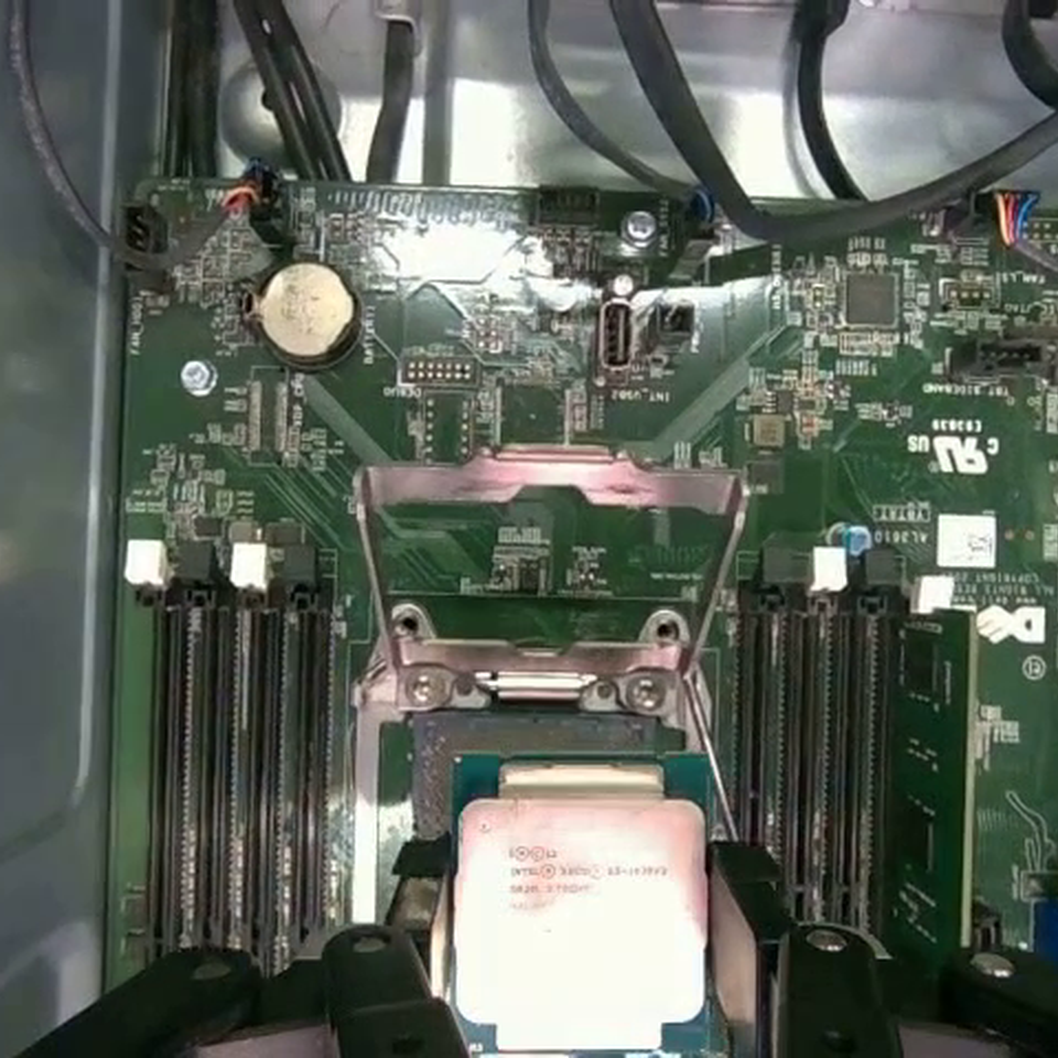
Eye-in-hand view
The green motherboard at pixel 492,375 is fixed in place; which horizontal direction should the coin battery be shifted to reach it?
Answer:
Right.
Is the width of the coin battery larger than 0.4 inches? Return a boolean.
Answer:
True
